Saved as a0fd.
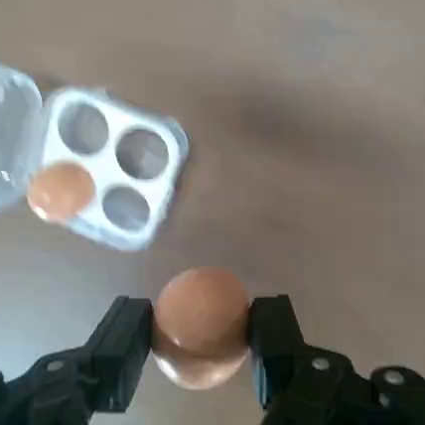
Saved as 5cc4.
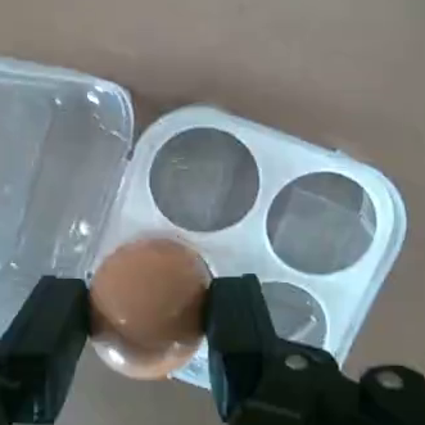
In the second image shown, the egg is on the left.
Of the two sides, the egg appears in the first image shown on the left.
